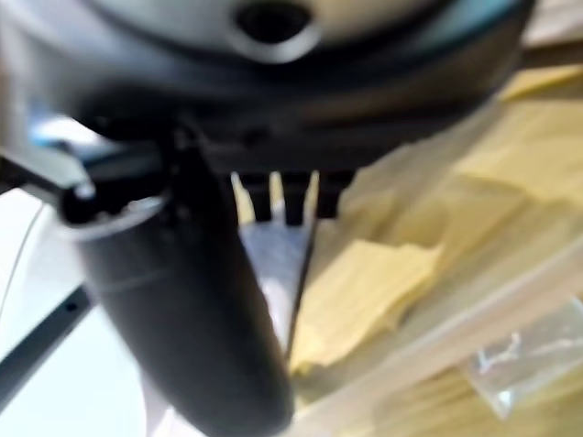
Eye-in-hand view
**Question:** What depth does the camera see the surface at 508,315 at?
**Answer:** 0.087 metres.

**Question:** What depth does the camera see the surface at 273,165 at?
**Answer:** 0.067 metres.

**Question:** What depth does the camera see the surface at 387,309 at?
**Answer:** 0.114 metres.

